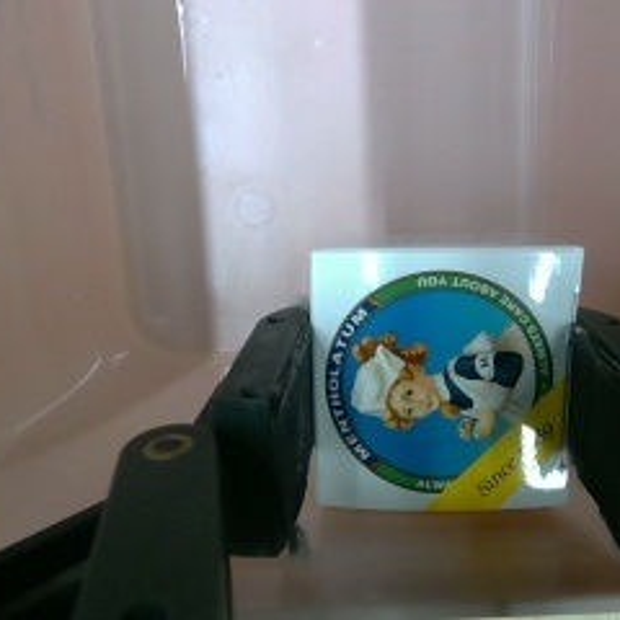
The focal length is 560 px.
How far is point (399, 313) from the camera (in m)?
0.094
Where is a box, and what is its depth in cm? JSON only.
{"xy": [443, 321], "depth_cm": 9.4}
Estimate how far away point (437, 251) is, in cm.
9.2
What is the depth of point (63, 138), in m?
0.182
